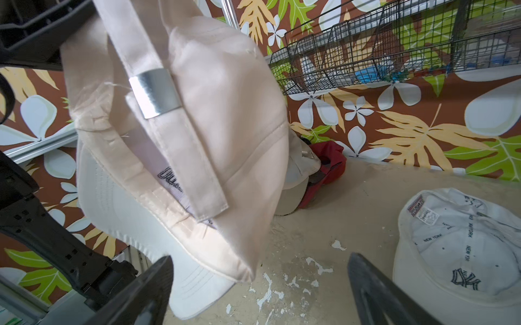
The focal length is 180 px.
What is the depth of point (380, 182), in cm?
53.2
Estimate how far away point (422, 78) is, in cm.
45.3
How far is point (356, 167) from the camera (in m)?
0.621
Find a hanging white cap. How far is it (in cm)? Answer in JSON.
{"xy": [220, 118], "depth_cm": 11.8}
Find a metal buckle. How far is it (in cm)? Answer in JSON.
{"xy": [154, 93], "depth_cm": 10.6}
